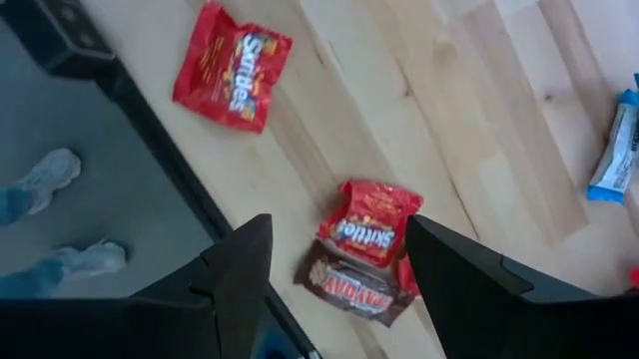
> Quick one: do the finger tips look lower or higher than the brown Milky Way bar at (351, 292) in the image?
In the image, the finger tips appear higher than the brown Milky Way bar at (351, 292).
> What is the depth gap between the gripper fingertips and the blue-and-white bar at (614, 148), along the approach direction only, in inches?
It's 6.4 in.
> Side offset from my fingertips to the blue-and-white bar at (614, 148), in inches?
From here, 9.3 in to the right.
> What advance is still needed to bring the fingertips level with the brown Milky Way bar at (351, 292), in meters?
About 0.118 m.
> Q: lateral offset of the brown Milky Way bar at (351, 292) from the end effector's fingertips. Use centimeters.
1.7 cm to the right, more or less.
